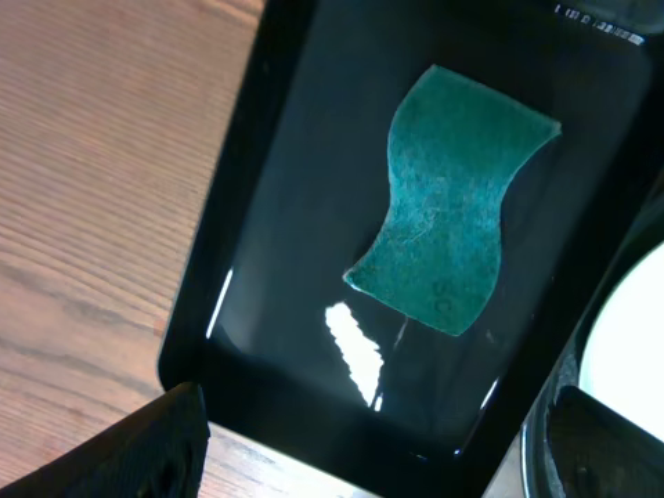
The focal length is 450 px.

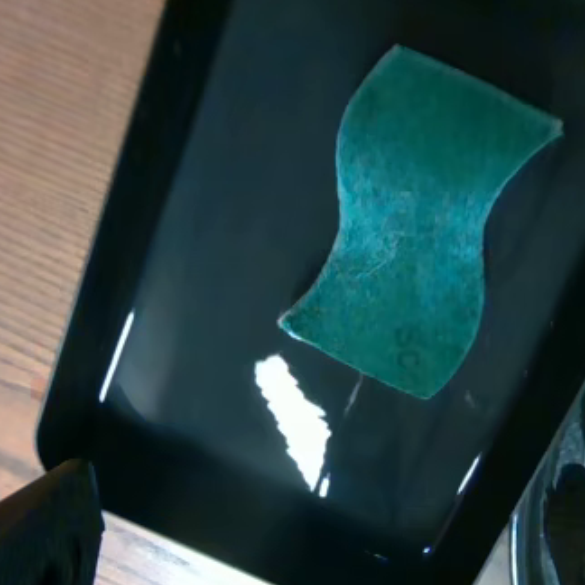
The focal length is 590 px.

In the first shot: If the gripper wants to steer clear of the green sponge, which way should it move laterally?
left
